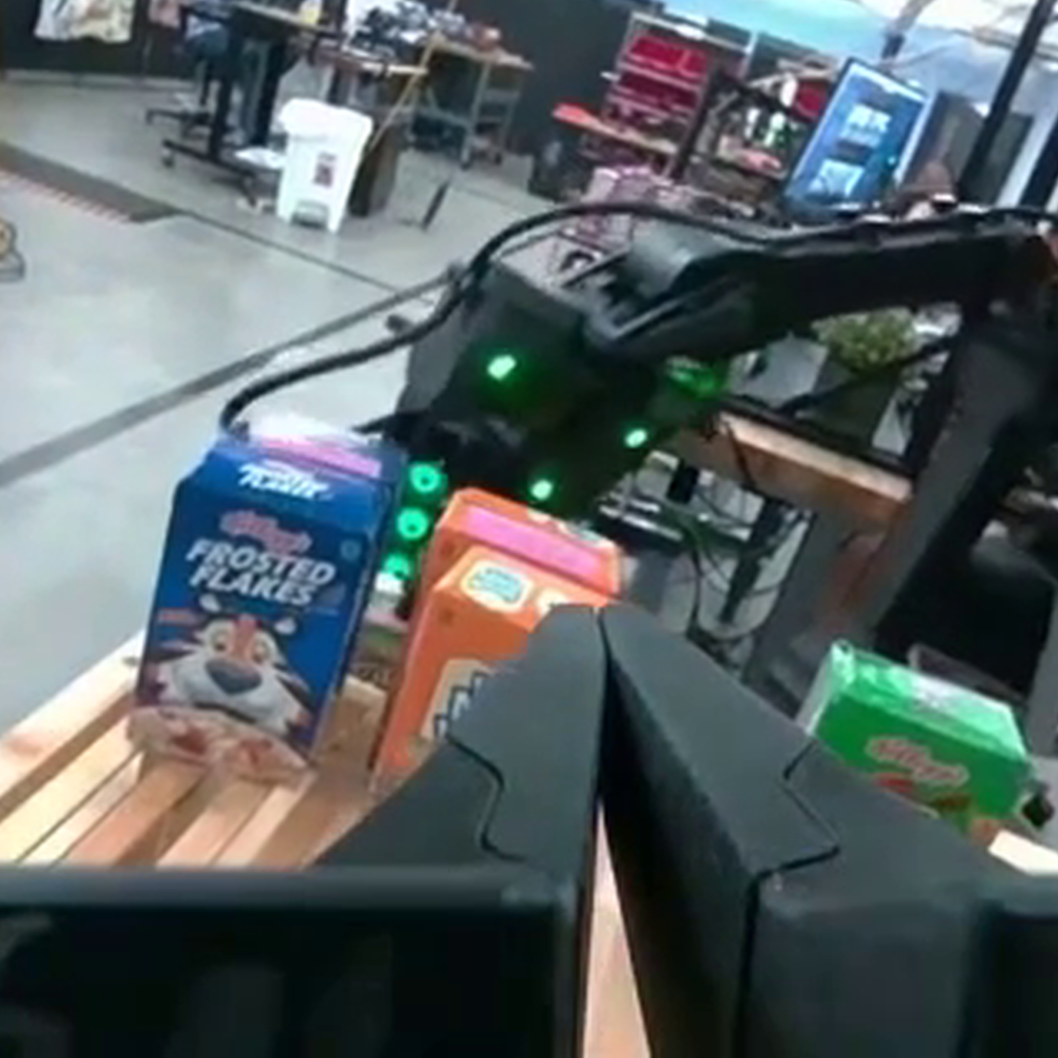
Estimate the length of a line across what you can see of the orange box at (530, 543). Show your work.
Real span ≈ 7.1 cm
Edge pixels: (432, 543), (608, 543)
Apparent span = 608 − 432 = 176 px
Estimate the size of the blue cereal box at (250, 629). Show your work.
Real span ≈ 14.1 cm
Edge pixels: (216, 762), (304, 422)
Apparent span = √((304 − 216)² + (762 − 422)²) = 351 px
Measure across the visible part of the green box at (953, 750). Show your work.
Real span ≈ 7.6 cm
Edge pixels: (827, 679), (1023, 790)
Apparent span = √((1023 − 827)² + (790 − 679)²) = 225 px
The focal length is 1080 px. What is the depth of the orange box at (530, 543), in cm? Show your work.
Depth = focal length × real span ÷ apparent span = 1080 × 7.1 ÷ 176 = 43.6 cm
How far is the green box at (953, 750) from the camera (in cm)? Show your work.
Depth = focal length × real span ÷ apparent span = 1080 × 7.6 ÷ 225 = 36.5 cm
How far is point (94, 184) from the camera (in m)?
5.336
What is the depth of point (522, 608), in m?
0.368
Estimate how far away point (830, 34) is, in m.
5.043
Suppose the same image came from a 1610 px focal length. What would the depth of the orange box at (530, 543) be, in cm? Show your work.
Depth = focal length × real span ÷ apparent span = 1610 × 7.1 ÷ 176 = 64.9 cm
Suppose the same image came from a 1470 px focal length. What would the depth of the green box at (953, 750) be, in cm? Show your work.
Depth = focal length × real span ÷ apparent span = 1470 × 7.6 ÷ 225 = 49.7 cm
